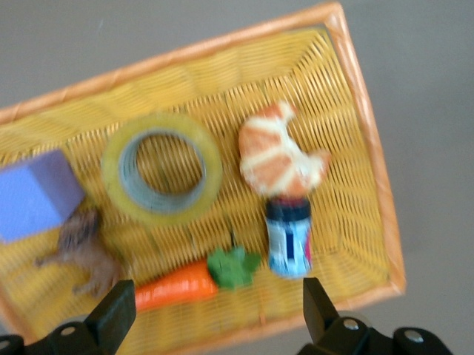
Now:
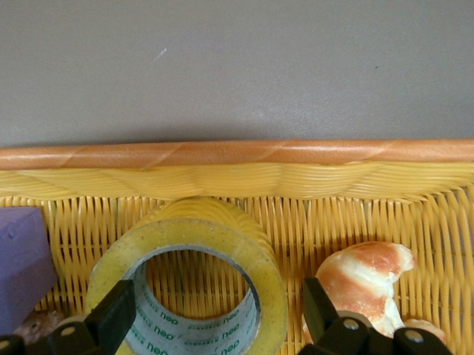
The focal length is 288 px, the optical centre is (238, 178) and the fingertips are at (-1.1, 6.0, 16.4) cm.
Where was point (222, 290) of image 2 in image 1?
[189, 169]
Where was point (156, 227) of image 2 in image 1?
[127, 125]
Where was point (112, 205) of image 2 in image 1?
[103, 133]
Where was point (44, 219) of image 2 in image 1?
[64, 156]
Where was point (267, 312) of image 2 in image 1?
[208, 160]
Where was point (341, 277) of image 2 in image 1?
[249, 130]
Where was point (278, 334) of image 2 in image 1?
[217, 171]
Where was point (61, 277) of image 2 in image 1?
[87, 193]
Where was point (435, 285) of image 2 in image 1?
[319, 125]
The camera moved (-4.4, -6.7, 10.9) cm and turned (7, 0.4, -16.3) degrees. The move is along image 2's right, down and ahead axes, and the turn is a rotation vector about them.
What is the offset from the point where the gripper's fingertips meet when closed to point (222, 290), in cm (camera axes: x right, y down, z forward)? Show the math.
In image 1: (189, 169)
Lens distortion: small
Without the rotation = (189, 169) rotated by (-7, -0.4, 16.3) degrees = (186, 190)
Parallax in y = 190 - 290 = -100 px
Pixels from centre = 190 - 178 = 12 px
Depth = (focal length * move down - pixels from centre * move ahead) / parallax = (288 * (-6.7) - 12 * 10.9) / (-100) = (-1929.6 - 130.8) / (-100) = -2060.4 / (-100) = 20.6 cm
Right of the camera = (x - centre x) * depth / focal length = (222 - 238) * 20.6 / 288 = -1.1 cm
Down from the camera = (y - centre y) * depth / focal length = (290 - 178) * 20.6 / 288 = 8.0 cm
From the fingertips = (right, down, depth) - fingertips = (-1.1, 8.0, 20.6) - (-1.1, 6.0, 16.4) = (0.0, 2.0, 4.2) cm
Between the fingers? no
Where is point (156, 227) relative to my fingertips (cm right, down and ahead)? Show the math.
In image 1: (127, 125)
Lens distortion: small
Without the rotation = (127, 125) rotated by (-7, -0.4, 16.3) degrees = (141, 132)
Parallax in y = 132 - 227 = -95 px
Pixels from centre = 132 - 178 = -46 px
Depth = (focal length * move down - pixels from centre * move ahead) / parallax = (288 * (-6.7) - (-46) * 10.9) / (-95) = (-1929.6 - (-501.4)) / (-95) = -1428.2 / (-95) = 15.0 cm
Right of the camera = (x - centre x) * depth / focal length = (156 - 238) * 15.0 / 288 = -4.3 cm
Down from the camera = (y - centre y) * depth / focal length = (227 - 178) * 15.0 / 288 = 2.6 cm
From the fingertips = (right, down, depth) - fingertips = (-4.3, 2.6, 15.0) - (-1.1, 6.0, 16.4) = (-3.2, -3.4, -1.4) cm
Between the fingers? no
